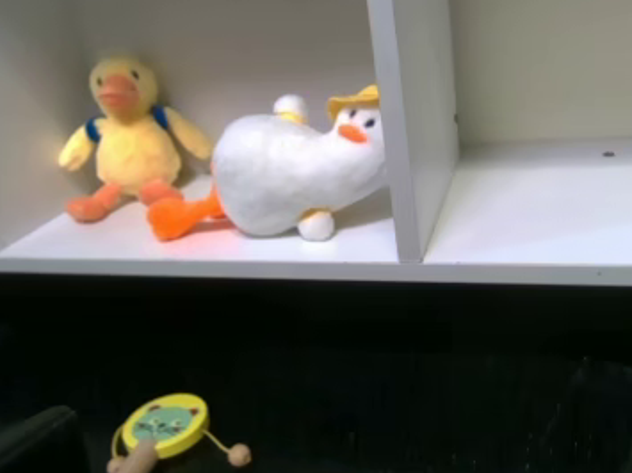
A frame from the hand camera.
[request] Ranking the surface at x=164, y=436 and the surface at x=405, y=304 by distance from the camera, which comes out farther?
Options: the surface at x=405, y=304 | the surface at x=164, y=436
[reply] the surface at x=405, y=304
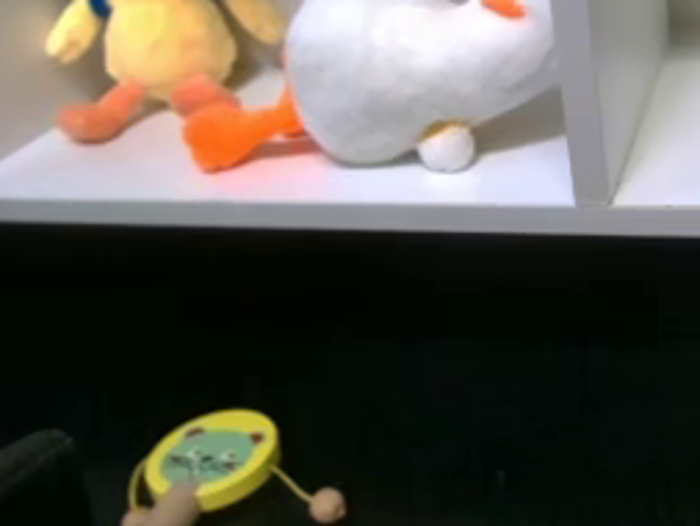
[request] Ranking the surface at x=529, y=76 and the surface at x=208, y=366 by distance from the camera, which comes out farther?
Options: the surface at x=208, y=366 | the surface at x=529, y=76
[reply] the surface at x=208, y=366
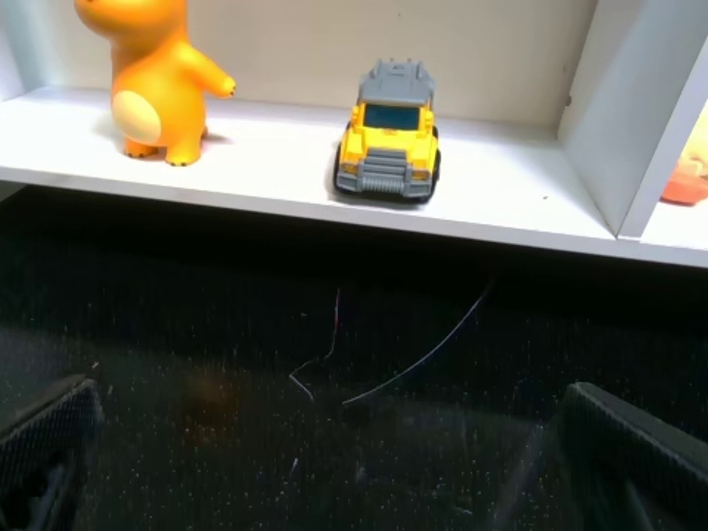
[request] Ranking the surface at x=359, y=385 and the surface at x=477, y=36 by distance from the camera, which comes out farther?
Options: the surface at x=477, y=36 | the surface at x=359, y=385
[reply] the surface at x=477, y=36
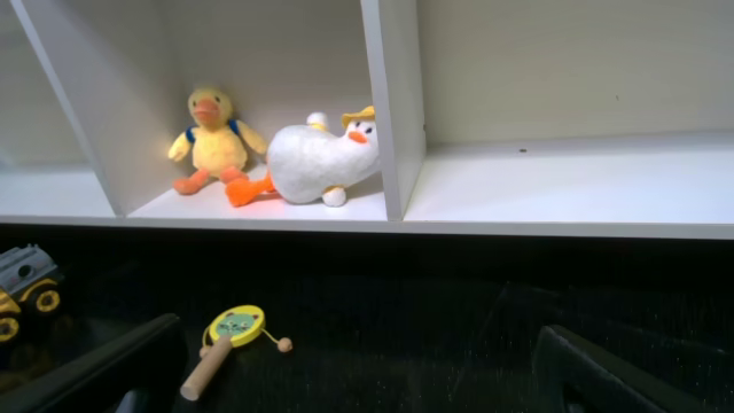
[request] Ranking the surface at x=59, y=188 and the surface at x=87, y=132 by distance from the camera, which comes out farther?
Options: the surface at x=59, y=188 | the surface at x=87, y=132
[reply] the surface at x=59, y=188
